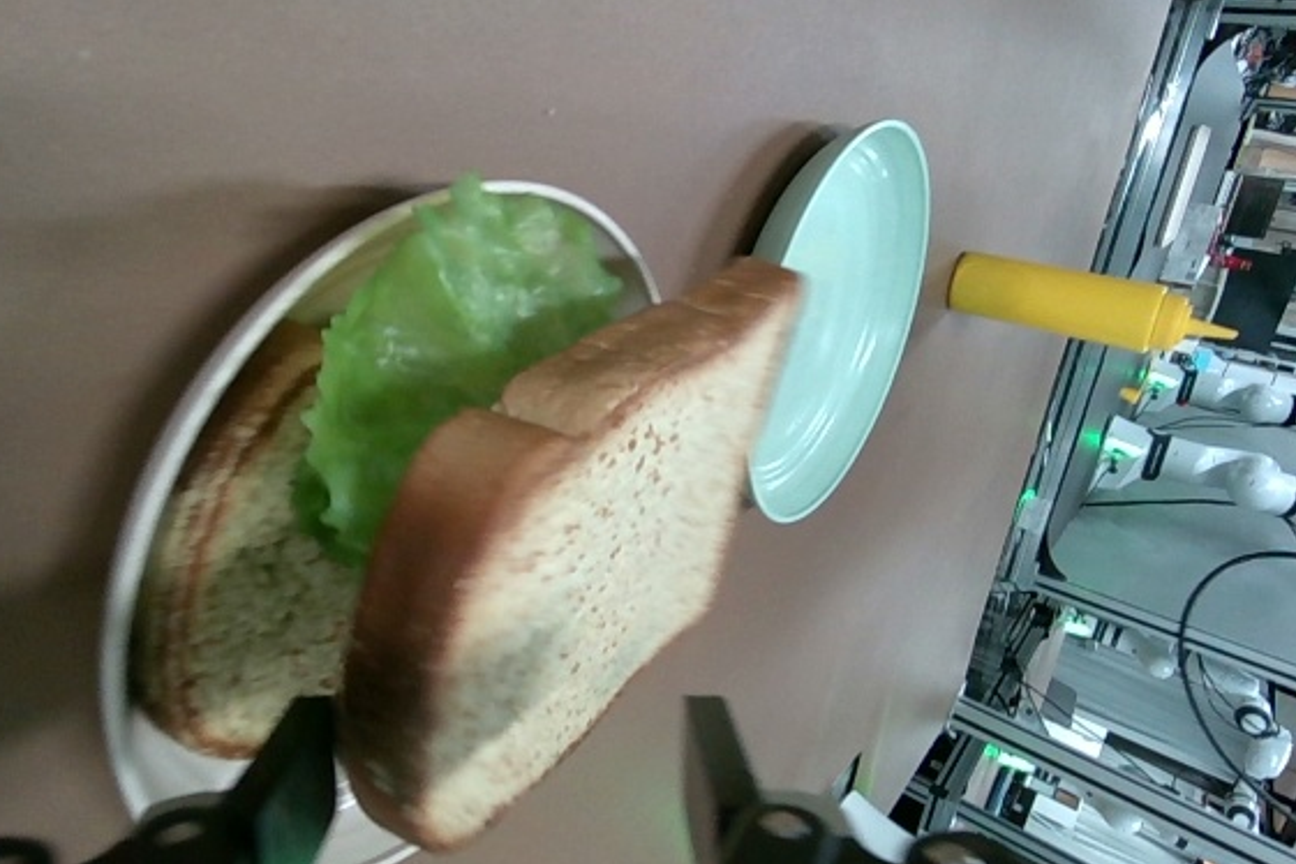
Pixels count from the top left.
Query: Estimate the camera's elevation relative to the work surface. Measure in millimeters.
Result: 172 mm
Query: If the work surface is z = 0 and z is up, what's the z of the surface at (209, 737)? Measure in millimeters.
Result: 24 mm
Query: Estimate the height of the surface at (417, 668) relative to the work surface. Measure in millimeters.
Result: 86 mm
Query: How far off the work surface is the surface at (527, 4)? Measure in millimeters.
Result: 0 mm
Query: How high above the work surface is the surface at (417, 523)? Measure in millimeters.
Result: 79 mm
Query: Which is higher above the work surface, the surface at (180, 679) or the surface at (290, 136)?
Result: the surface at (180, 679)
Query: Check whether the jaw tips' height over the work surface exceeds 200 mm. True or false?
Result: false
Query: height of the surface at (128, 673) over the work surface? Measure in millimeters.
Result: 17 mm
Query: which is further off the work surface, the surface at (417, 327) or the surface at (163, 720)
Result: the surface at (417, 327)
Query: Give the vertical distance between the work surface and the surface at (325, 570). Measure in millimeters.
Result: 27 mm
